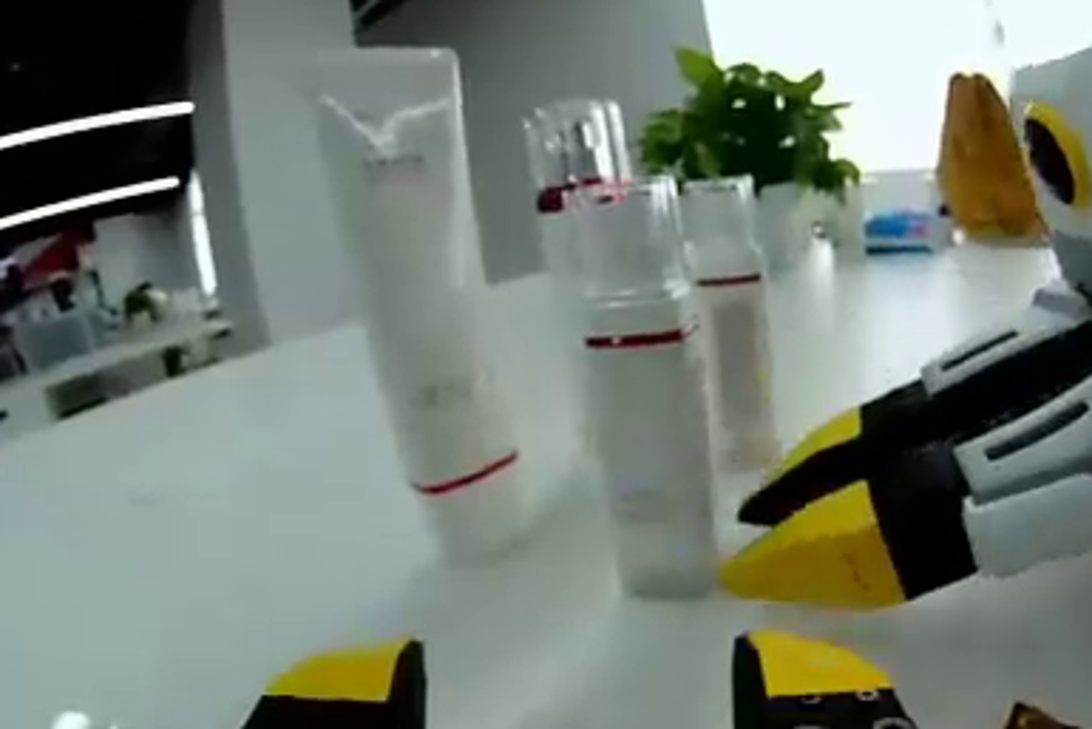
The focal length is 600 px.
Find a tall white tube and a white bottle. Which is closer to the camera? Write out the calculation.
Tall white tube: pixel (392, 106), depth: about 18.4 cm
White bottle: pixel (642, 353), depth: about 15.9 cm
Depths: 15.9 < 18.4
Closer to the camera: white bottle
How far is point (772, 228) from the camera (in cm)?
84.7
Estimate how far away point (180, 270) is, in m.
4.077
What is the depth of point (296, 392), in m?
0.545
